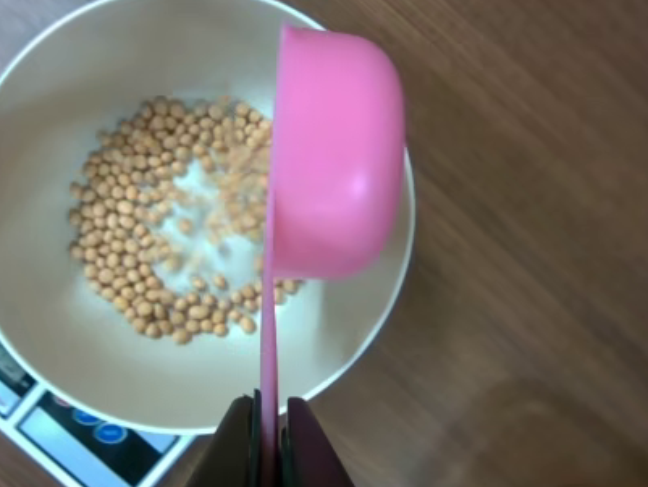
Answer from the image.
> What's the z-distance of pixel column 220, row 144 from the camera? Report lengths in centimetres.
24.8
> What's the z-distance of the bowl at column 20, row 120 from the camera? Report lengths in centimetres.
19.3
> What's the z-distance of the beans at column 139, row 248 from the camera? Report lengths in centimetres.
24.0
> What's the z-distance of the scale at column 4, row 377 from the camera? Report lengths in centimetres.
25.2
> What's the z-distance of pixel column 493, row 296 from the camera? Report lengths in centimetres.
31.6
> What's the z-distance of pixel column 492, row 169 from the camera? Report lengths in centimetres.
32.0
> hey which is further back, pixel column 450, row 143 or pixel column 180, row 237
pixel column 450, row 143
